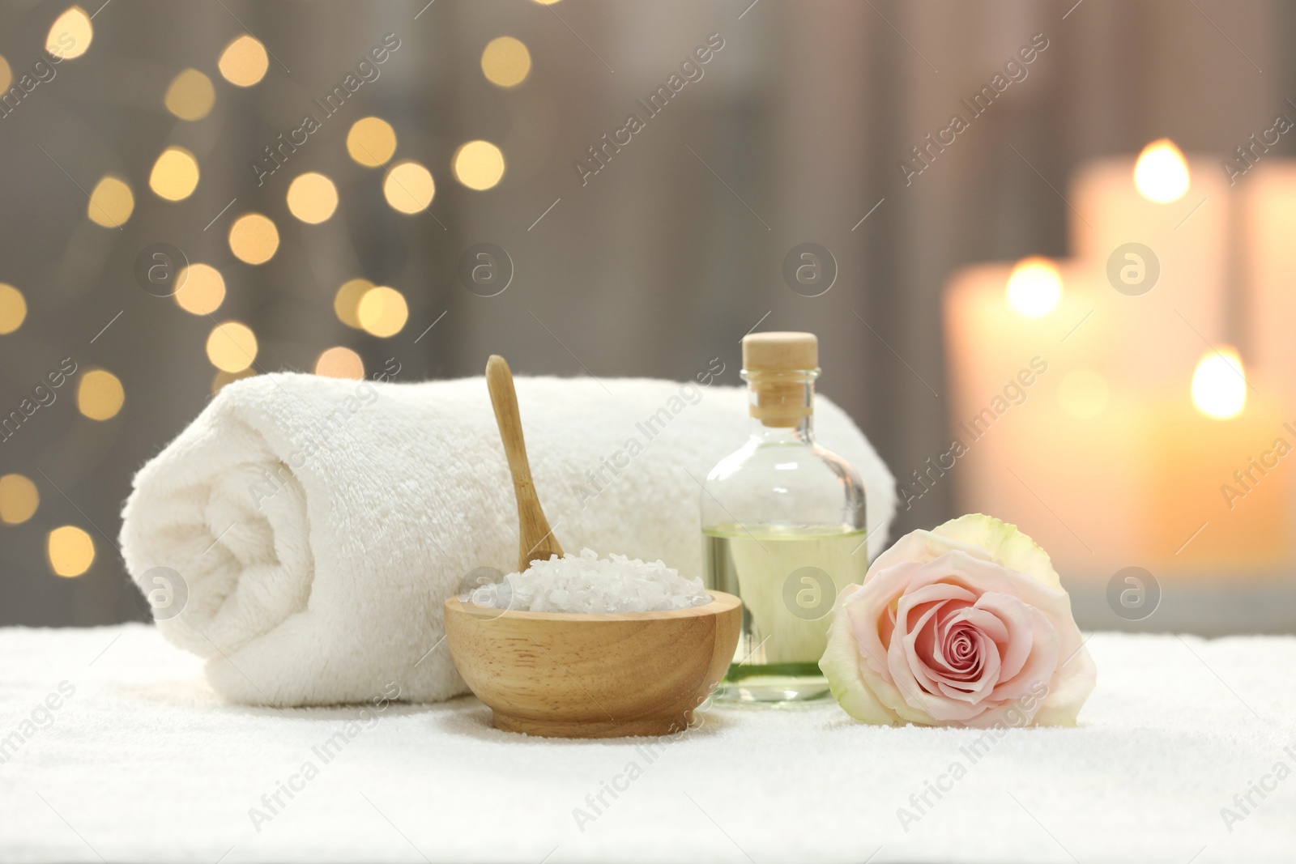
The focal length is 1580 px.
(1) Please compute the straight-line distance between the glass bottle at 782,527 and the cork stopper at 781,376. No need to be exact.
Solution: 0.05 m
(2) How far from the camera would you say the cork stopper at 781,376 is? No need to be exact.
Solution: 0.55 m
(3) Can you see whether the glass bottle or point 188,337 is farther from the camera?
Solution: point 188,337
